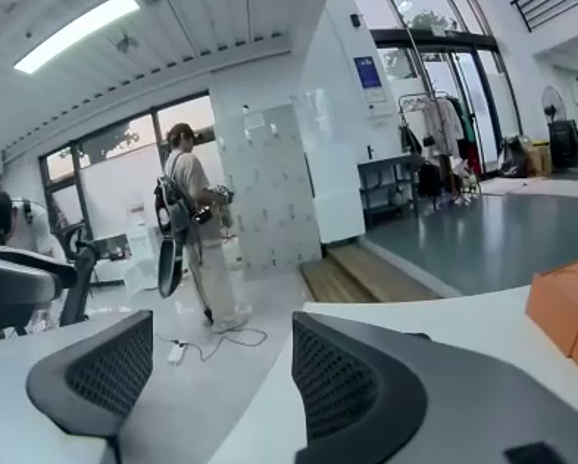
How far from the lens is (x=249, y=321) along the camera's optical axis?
178.7 centimetres

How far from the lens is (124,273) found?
7.114 feet

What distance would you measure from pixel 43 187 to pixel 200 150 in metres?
3.197

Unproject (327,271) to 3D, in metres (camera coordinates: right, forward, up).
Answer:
(0.388, 2.303, -0.398)

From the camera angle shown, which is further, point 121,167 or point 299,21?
point 121,167

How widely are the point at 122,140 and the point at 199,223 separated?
2.614m

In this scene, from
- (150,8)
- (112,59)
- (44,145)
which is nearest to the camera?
(150,8)

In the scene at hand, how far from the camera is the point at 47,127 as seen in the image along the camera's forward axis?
188.4cm

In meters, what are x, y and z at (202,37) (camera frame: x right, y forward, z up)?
(-0.857, 1.834, 2.236)

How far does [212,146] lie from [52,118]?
2.712 metres

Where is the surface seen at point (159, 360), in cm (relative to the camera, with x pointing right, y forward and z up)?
(-88.1, 134.6, -98.3)

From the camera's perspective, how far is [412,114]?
2911mm

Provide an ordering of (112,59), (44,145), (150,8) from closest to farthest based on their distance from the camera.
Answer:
(150,8)
(112,59)
(44,145)

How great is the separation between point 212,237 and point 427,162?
2.959 meters

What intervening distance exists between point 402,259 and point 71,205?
470.7 cm

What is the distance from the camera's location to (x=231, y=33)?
6.380 ft

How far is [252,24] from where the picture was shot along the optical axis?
1902 mm

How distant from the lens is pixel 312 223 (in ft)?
8.361

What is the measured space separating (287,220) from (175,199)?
1413mm

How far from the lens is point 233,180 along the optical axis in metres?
2.295

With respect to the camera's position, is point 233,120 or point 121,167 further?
point 121,167

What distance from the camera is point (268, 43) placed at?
90.24 inches
